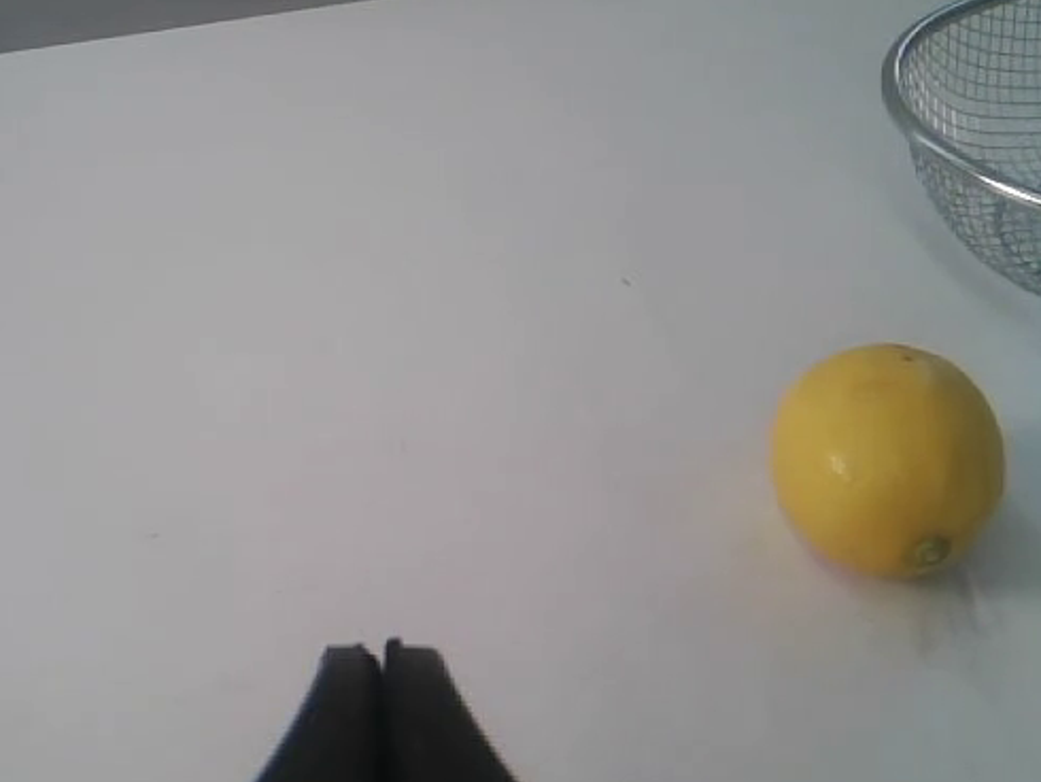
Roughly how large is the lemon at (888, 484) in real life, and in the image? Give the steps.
Physical size ~ 6.0 cm
Endpoints: (888, 345), (888, 576)
Apparent size = 576 - 345 = 231 px
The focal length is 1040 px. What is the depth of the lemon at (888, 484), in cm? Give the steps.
Depth = focal length * physical size / apparent size = 1040 * 6.0 / 231 = 27.0 cm
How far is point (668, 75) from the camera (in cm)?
52.6
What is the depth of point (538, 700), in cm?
26.2
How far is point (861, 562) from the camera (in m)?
0.268
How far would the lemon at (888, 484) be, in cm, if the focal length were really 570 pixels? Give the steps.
Depth = focal length * physical size / apparent size = 570 * 6.0 / 231 = 14.8 cm
